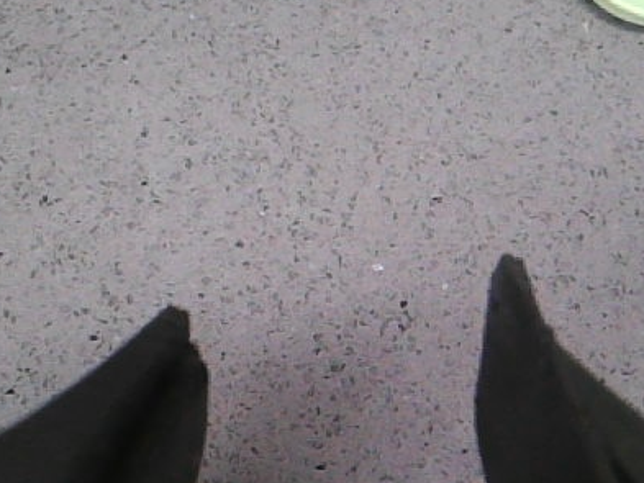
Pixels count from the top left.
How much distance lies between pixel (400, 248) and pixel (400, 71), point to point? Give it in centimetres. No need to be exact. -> ~7 cm
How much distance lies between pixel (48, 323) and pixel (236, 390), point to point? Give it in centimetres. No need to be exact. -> ~6 cm
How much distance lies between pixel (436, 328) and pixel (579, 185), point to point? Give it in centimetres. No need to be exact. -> ~8 cm
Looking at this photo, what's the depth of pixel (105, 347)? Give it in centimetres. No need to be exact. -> ~26 cm
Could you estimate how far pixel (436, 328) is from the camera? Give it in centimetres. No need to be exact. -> ~27 cm
